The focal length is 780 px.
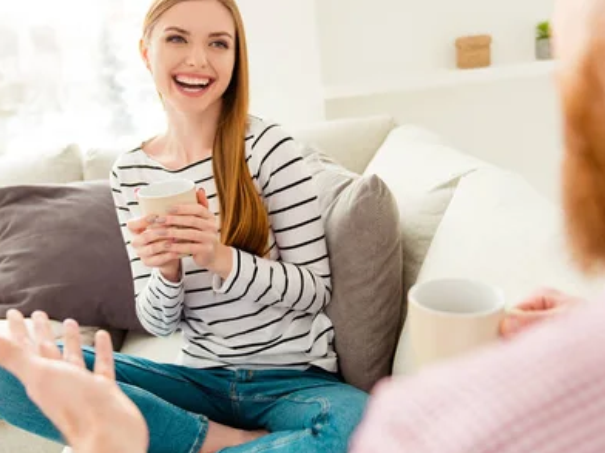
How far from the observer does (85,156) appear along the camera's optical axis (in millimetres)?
2560

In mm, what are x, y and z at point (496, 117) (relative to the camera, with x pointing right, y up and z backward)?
(769, 432, -3090)

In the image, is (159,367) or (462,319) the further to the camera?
(159,367)

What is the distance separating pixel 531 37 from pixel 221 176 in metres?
1.85

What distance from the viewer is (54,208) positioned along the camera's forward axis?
2.30m

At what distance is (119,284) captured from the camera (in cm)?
219

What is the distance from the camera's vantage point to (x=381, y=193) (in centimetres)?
153

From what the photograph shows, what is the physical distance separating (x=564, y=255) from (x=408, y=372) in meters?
0.36

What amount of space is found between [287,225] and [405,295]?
29 centimetres

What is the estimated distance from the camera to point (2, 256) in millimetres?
2279

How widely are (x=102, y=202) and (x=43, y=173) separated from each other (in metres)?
0.35

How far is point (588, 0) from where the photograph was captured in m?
0.48

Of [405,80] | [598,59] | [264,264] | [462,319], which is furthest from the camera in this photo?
[405,80]

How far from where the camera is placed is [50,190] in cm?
237

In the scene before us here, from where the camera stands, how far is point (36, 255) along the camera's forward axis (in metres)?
2.22

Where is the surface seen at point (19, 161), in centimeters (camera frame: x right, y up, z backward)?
(-94, 22, -256)

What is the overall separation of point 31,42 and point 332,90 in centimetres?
118

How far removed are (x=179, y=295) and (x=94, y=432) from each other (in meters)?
0.68

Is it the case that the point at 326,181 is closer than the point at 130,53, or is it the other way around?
the point at 326,181

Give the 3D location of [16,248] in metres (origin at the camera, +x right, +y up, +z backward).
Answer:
(-0.84, -0.07, -2.25)

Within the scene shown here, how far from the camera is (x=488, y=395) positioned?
0.36m

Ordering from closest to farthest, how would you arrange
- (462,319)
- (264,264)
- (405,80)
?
(462,319) < (264,264) < (405,80)
